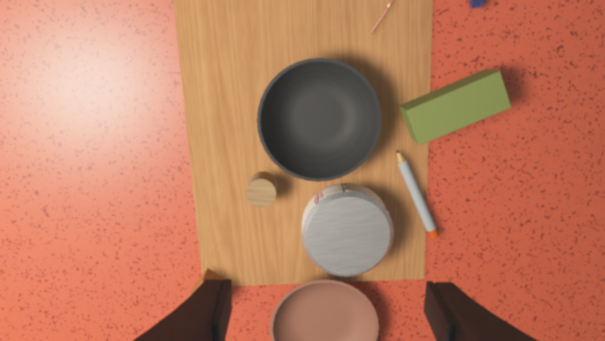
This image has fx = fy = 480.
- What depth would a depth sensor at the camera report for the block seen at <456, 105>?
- Around 16.2 in.
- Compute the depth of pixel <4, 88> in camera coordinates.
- About 17.3 in from the camera.
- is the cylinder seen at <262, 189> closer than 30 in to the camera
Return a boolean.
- True
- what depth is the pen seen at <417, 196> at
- Somewhere near 18.0 in.
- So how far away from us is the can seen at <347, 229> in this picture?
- Roughly 17.3 in from the viewpoint.
